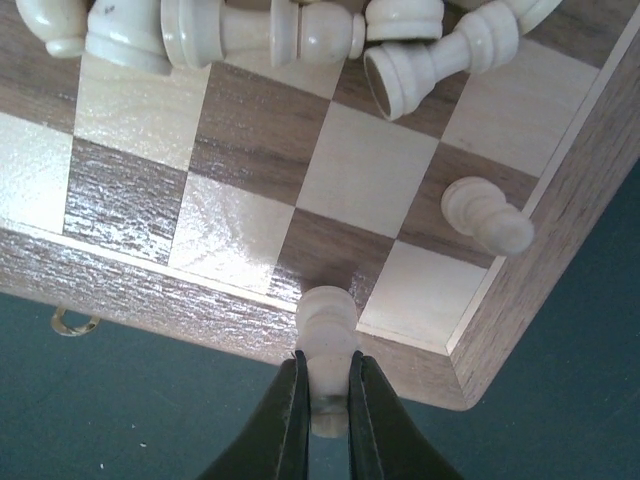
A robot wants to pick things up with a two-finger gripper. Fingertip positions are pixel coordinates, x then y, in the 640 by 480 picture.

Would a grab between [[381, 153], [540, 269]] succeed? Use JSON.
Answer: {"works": true}

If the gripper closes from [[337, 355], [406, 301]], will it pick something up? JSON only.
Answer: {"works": false, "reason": "misses"}

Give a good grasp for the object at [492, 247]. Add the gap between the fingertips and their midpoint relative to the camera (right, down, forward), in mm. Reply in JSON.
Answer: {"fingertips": [[427, 258], [525, 151]], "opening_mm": 37, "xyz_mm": [42, -9, 103]}

